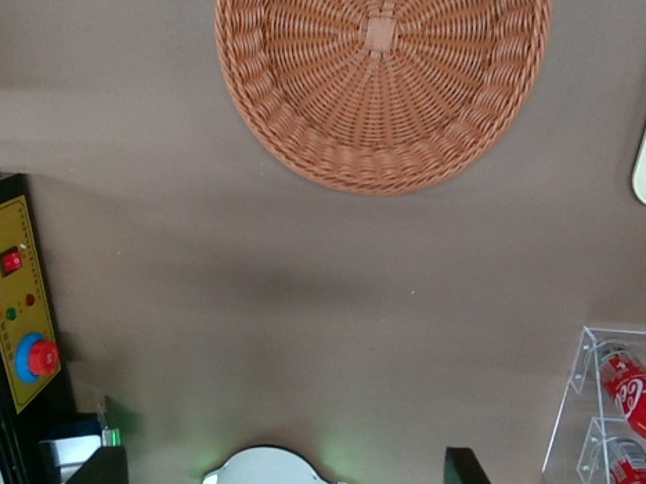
Left or right of the gripper: the basket near (379, 62)?
Answer: right
My camera shows the basket near (379, 62); should I move up or down in this frame to point straight at it?
Answer: up
Project the fingertip-to-basket near (379, 62) vector onto the approach axis: how long is it (cm)? Round it. Just the number.
Answer: 40
